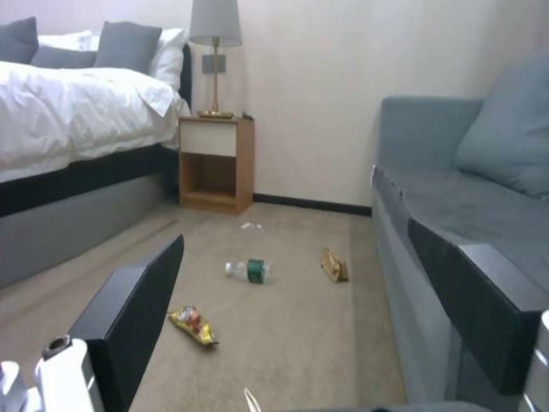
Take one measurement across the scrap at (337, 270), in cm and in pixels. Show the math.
Real size ≈ 15.7 cm
Edge pixels: (322, 253), (347, 281)
Size in the image = √((347 - 322)² + (281 - 253)²) = 38 px
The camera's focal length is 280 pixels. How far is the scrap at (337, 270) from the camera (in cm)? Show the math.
Distance = focal length × real size / size in the image = 280 × 15.7 / 38 = 115.7 cm
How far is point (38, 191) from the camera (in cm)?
100.7
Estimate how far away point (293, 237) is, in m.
1.491
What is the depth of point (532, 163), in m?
0.936
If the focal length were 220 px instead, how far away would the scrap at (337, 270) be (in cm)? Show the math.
Distance = focal length × real size / size in the image = 220 × 15.7 / 38 = 90.9 cm
